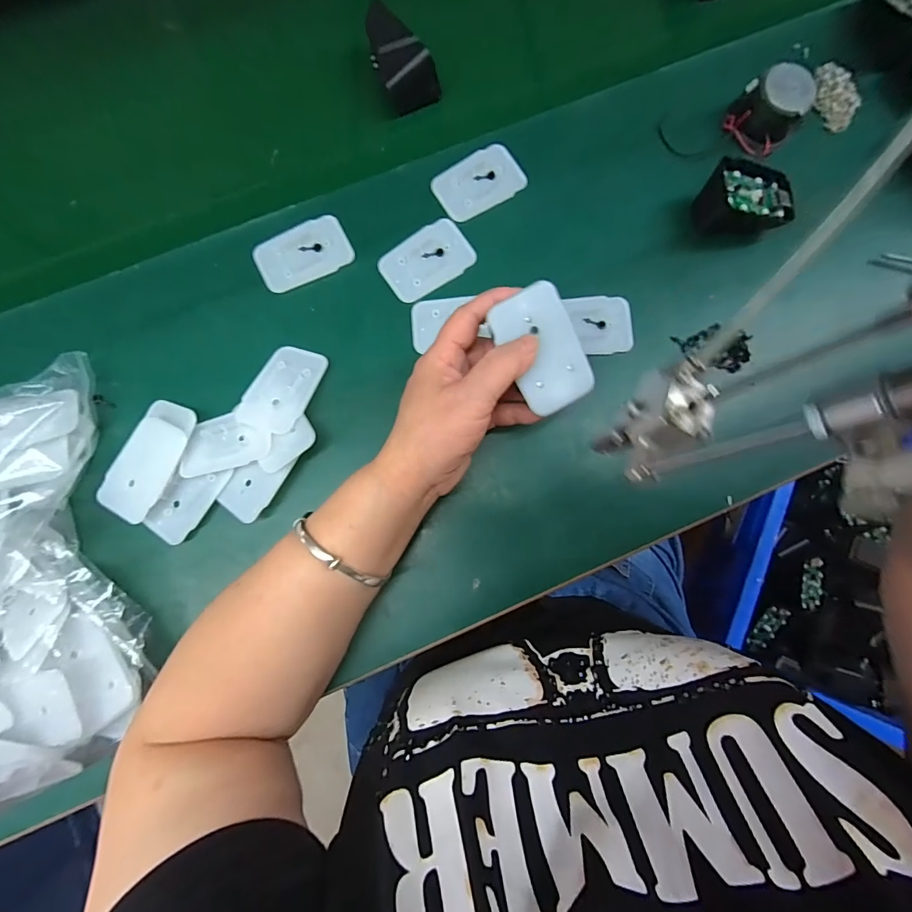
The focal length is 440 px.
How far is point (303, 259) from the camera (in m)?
0.34
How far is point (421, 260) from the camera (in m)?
0.34
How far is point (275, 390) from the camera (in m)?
0.32
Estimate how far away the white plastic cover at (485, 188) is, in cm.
35.7
